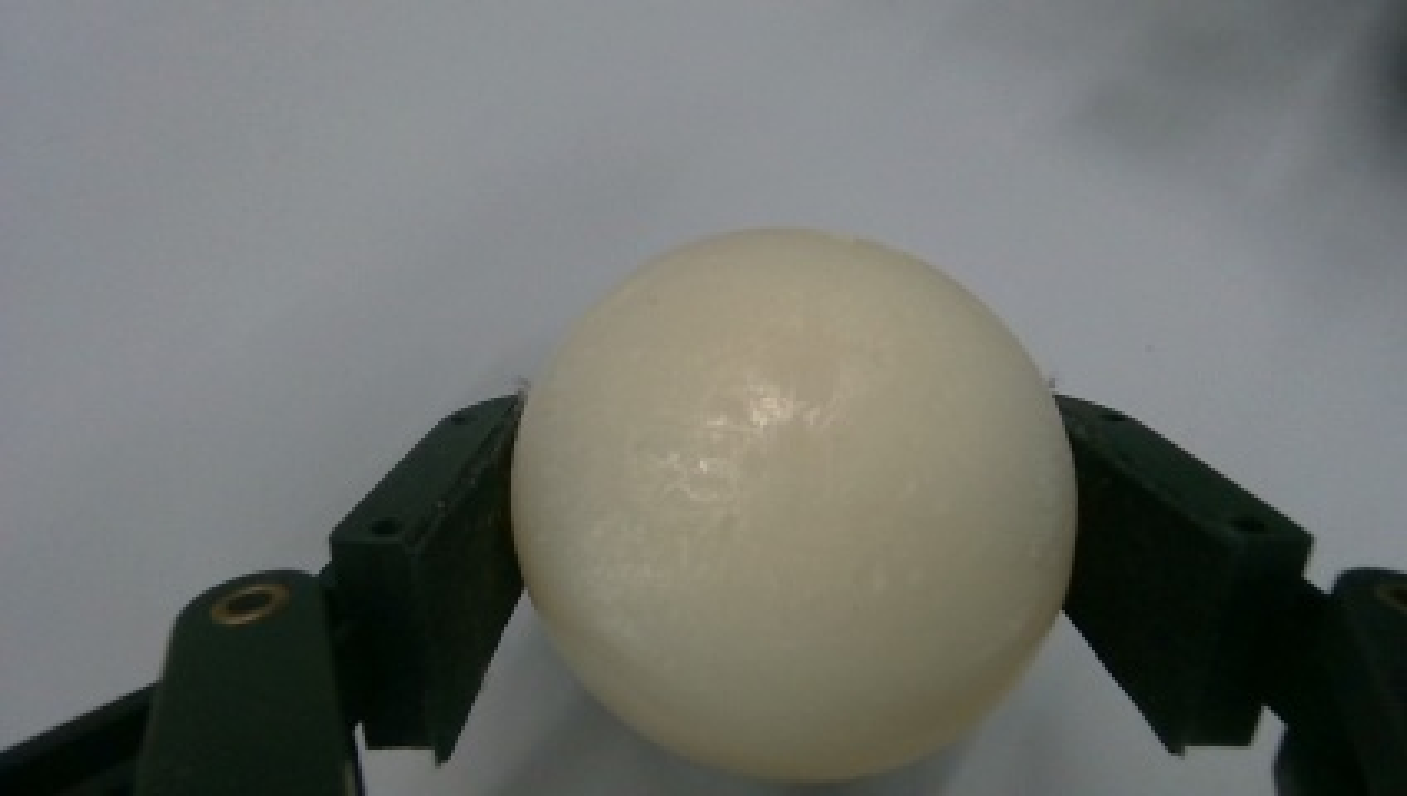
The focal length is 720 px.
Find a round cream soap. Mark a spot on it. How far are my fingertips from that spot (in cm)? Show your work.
Where the fingertips would meet: pixel (765, 446), depth ≈ 11.4 cm
Round cream soap: pixel (794, 472), depth ≈ 7.0 cm
Ahead = object depth - fingertip depth = 7.0 - 11.4 = -4.4 cm
Right of the fingertips ≈ -0.1 cm
Down from the fingertips ≈ 0.0 cm
Straight-line distance = √(ahead² + right² + down²) = √((-4.4)² + (-0.1)² + 0.0²) = 4.4 cm
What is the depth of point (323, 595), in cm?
6.6
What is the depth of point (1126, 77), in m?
0.185
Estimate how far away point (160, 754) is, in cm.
4.8
